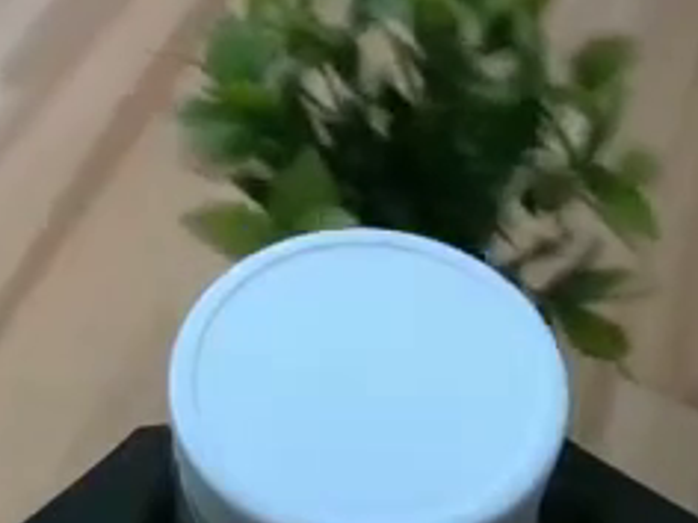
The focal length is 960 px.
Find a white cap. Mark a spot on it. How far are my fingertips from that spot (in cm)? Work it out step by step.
Where the fingertips would meet: at (367, 488), depth ≈ 11.0 cm
White cap: at (368, 373), depth ≈ 8.6 cm
Ahead = object depth - fingertip depth = 8.6 - 11.0 = -2.4 cm
Right of the fingertips ≈ -0.2 cm
Down from the fingertips ≈ -1.4 cm
Total distance = sqrt(ahead^2 + right^2 + down^2) = sqrt((-2.4)^2 + (-0.2)^2 + (-1.4)^2) = 2.8 cm
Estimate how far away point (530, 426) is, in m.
0.08
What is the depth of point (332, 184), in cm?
26.0
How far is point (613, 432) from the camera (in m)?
0.36
